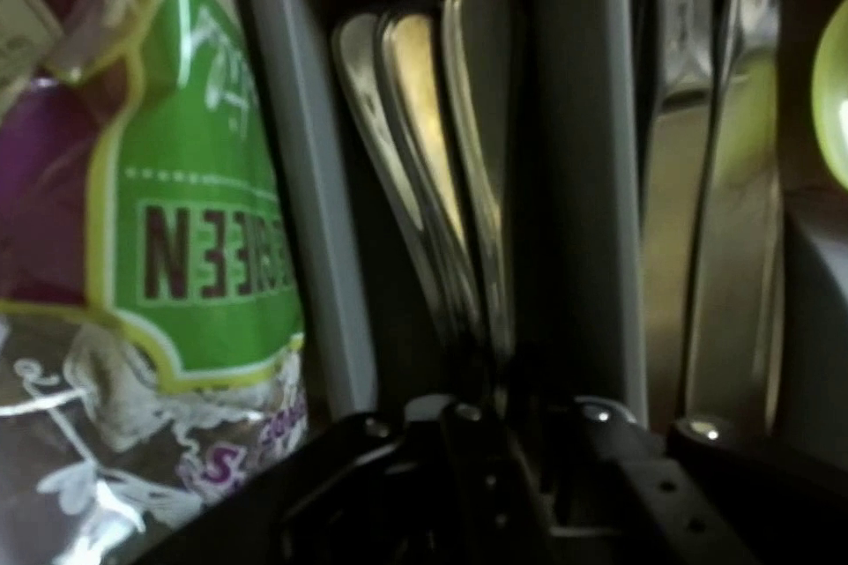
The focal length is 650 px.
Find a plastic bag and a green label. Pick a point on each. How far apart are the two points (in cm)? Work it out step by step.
Plastic bag: pixel (105, 331), depth ≈ 9.2 cm
Green label: pixel (190, 274), depth ≈ 9.3 cm
Difference across the image ≈ 1.4 cm
Depth difference = 9.3 - 9.2 = 0.1 cm
Total distance = √(difference across the image² + depth difference²) = √(1.4² + 0.1²) = 1.4 cm
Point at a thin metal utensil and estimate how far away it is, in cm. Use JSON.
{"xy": [676, 63], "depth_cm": 14.5}
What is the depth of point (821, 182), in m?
0.176
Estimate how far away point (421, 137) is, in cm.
16.3
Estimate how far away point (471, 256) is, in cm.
17.0
